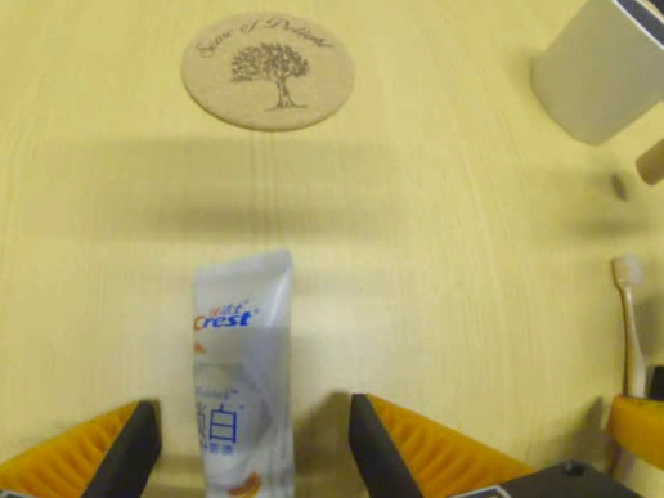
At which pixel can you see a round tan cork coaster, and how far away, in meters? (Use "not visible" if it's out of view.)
<268, 71>, 0.223 m
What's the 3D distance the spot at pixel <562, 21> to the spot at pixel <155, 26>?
0.422 m.
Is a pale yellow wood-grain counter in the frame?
Yes.
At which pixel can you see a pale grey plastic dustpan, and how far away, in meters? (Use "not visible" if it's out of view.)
not visible
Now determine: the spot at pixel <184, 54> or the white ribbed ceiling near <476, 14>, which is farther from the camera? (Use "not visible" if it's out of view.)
not visible
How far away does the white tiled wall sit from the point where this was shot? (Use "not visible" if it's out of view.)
not visible
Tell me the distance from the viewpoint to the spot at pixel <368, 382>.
0.186 m.
